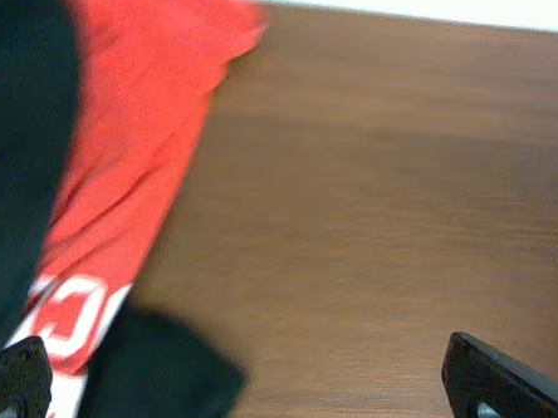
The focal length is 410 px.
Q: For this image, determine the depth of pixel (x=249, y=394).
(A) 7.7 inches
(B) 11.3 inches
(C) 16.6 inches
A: (B)
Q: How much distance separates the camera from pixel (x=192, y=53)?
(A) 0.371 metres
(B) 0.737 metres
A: (A)
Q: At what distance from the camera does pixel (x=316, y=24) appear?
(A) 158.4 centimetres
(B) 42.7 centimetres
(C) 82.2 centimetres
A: (B)
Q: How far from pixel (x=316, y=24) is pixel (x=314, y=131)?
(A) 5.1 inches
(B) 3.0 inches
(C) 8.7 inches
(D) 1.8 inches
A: (A)
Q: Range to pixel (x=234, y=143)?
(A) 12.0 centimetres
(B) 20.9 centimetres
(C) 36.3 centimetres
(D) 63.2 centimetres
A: (C)
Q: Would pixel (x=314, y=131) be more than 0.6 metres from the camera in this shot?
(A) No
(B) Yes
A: (A)
